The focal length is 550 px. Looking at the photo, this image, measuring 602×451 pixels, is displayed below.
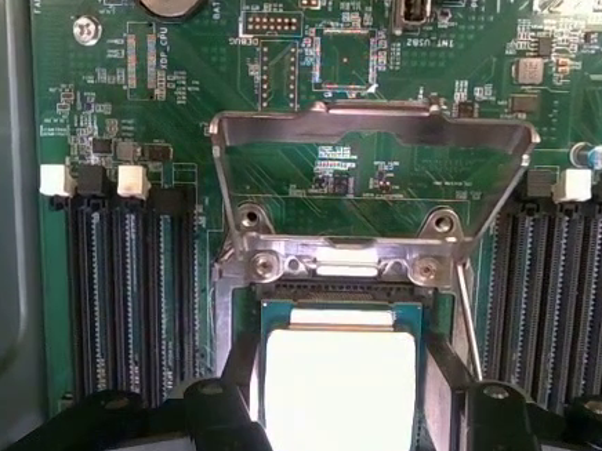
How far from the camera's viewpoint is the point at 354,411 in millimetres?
144

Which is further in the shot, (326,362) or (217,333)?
(217,333)

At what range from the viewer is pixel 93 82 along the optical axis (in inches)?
5.93

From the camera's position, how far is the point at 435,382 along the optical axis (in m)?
0.131

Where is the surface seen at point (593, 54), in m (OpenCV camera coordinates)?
(0.081, -0.047, 0.148)

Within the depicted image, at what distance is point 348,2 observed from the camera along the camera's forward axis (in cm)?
14.5

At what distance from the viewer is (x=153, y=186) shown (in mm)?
148

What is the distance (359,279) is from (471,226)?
0.118 ft

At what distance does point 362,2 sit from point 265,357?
0.099 m

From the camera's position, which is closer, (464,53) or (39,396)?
(464,53)

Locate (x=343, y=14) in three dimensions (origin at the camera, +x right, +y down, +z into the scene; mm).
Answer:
(12, -58, 146)

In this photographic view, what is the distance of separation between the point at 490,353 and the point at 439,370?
0.043 meters

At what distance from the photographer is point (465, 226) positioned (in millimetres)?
158

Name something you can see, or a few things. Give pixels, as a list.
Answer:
- raised cpu cover [372, 123]

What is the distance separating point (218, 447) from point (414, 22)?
10.6cm

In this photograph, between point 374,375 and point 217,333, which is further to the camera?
point 217,333

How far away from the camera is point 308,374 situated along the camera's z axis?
0.468 ft

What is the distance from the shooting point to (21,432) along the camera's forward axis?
0.162 metres
